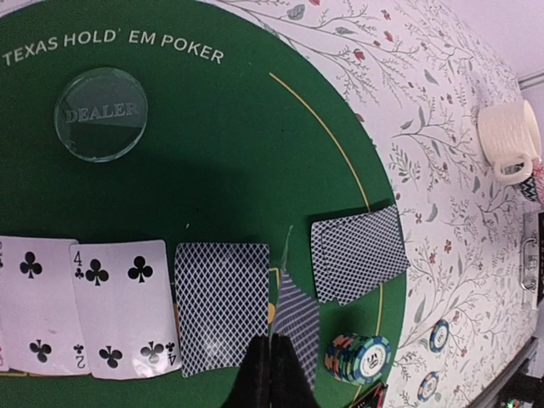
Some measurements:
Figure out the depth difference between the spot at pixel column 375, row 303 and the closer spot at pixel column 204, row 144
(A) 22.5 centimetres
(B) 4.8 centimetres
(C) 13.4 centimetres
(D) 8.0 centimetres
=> (B)
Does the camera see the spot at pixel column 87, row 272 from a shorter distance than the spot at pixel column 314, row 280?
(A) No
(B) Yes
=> (B)
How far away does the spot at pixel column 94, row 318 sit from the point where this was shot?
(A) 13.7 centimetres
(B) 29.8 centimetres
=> (A)
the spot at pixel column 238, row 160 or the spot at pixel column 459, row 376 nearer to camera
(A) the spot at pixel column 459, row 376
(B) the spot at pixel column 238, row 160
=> (B)
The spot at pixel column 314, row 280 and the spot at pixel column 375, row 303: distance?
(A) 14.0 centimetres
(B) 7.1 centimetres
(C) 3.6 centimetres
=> (B)
